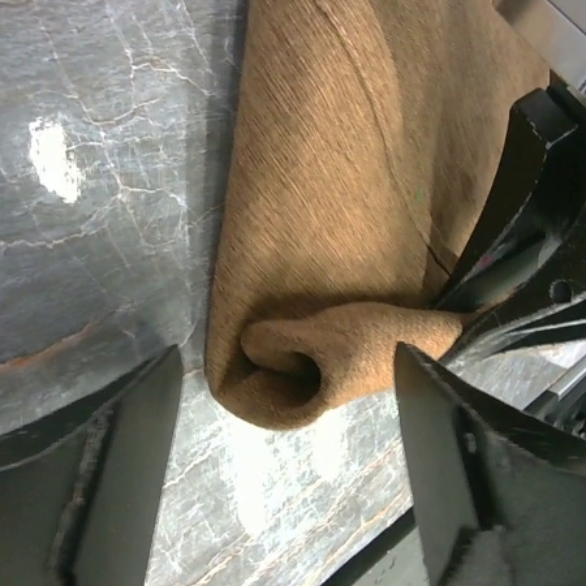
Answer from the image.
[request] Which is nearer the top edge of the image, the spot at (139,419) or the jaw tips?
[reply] the jaw tips
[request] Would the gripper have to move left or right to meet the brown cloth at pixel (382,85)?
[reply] right
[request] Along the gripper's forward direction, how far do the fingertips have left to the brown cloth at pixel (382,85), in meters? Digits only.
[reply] 0.081
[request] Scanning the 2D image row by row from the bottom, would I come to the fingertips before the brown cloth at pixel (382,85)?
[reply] yes
